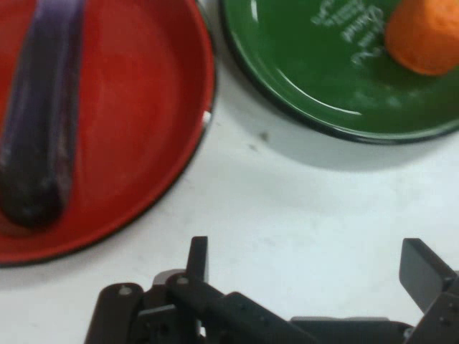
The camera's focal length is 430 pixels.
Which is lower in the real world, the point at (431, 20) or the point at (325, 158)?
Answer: The point at (325, 158)
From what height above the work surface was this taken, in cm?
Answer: 28.7 centimeters
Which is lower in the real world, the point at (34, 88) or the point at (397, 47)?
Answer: The point at (397, 47)
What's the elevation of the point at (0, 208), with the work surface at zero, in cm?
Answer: 2.5 centimeters
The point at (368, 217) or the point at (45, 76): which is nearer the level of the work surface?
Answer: The point at (368, 217)
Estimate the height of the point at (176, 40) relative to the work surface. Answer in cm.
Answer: 1.7 centimeters
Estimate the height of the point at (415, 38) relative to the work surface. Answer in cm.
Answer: 3.5 centimeters
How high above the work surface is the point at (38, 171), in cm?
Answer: 3.6 centimeters
